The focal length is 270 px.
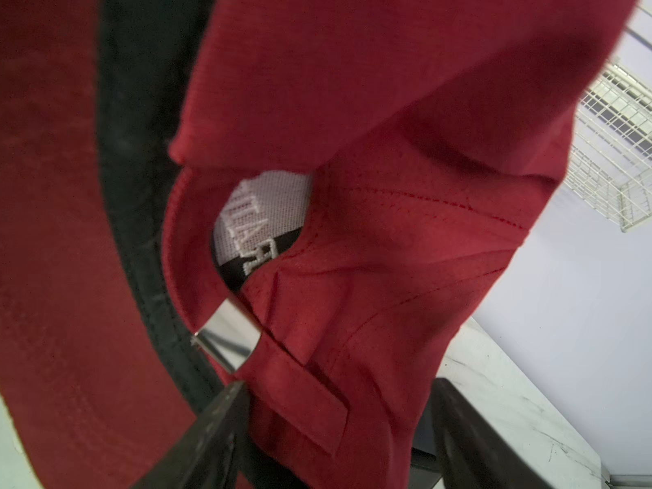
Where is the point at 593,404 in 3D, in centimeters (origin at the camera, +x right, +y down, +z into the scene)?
(49.3, 27.5, 49.1)

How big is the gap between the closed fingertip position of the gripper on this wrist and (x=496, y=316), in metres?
0.579

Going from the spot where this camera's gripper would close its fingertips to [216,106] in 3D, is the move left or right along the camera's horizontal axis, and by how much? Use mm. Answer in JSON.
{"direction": "left", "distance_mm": 25}

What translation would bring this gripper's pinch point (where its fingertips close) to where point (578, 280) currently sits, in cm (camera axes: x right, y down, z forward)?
(40.8, 0.7, 33.6)

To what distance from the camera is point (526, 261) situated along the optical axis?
0.474m

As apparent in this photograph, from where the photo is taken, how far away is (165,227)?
0.072 meters

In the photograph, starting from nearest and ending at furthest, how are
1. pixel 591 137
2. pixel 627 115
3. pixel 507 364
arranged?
pixel 627 115
pixel 591 137
pixel 507 364

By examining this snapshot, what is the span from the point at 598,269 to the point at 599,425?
1.007 feet

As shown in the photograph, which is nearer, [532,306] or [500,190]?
[500,190]

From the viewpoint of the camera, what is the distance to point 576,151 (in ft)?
1.201

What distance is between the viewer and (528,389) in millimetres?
523

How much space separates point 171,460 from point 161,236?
0.166ft

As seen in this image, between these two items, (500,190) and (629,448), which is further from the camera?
(629,448)

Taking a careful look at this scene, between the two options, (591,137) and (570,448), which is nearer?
(591,137)

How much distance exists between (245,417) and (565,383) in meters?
0.665

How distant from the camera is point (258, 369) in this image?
0.094 m

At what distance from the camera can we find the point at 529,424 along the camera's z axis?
19.02 inches

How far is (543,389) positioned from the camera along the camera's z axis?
54.2 cm

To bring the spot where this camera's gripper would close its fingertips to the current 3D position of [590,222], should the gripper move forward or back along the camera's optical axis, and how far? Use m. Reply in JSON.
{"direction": "forward", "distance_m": 0.296}

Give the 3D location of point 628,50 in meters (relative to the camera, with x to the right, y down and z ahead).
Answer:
(0.356, -0.212, 0.302)

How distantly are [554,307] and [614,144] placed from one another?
26.4 cm

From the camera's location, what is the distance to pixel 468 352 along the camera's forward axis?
0.513 meters

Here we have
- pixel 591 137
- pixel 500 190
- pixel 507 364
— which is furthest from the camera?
pixel 507 364

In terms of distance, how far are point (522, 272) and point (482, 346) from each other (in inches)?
6.15

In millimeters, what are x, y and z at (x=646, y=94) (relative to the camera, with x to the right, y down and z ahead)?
(377, -164, 302)

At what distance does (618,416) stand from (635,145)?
446 millimetres

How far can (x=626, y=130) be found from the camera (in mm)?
324
